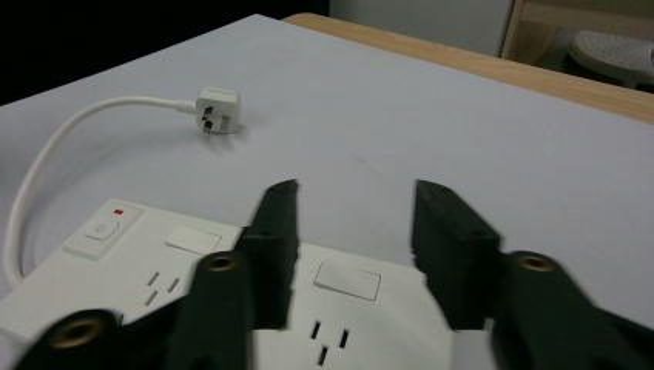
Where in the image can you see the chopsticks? The camera can't see the chopsticks from here.
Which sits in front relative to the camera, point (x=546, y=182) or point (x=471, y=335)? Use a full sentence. Measured from the camera, the closer of point (x=546, y=182) and point (x=471, y=335) is point (x=471, y=335).
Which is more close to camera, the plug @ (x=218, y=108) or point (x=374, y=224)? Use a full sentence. When the plug @ (x=218, y=108) and point (x=374, y=224) are compared by distance to the camera, the closer is point (x=374, y=224).
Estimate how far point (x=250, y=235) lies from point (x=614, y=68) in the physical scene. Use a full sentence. The estimated distance from point (x=250, y=235) to point (x=614, y=68) is 173 centimetres.
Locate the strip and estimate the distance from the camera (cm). (x=155, y=270), 17 centimetres
